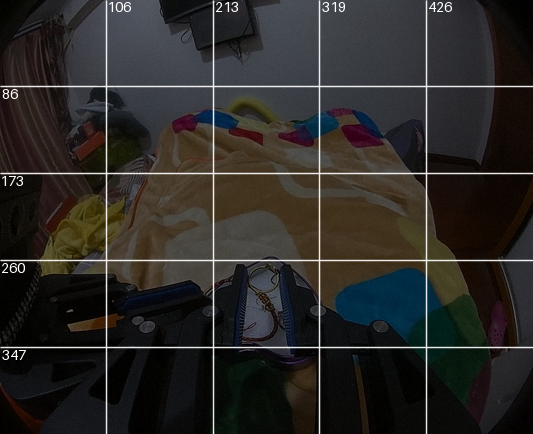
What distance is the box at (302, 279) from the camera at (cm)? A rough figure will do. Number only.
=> 17
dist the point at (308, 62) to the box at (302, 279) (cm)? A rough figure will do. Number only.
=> 133
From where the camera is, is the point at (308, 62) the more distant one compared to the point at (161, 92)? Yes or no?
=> no
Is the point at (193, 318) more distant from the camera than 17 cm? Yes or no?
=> no
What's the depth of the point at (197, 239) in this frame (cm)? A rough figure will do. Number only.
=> 27
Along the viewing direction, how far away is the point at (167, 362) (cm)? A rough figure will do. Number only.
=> 6
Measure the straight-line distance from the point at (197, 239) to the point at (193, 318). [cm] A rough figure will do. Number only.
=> 20
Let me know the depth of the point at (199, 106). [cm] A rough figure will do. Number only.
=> 129
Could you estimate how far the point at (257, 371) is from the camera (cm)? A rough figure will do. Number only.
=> 13
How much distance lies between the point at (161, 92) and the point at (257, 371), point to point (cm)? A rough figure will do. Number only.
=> 173
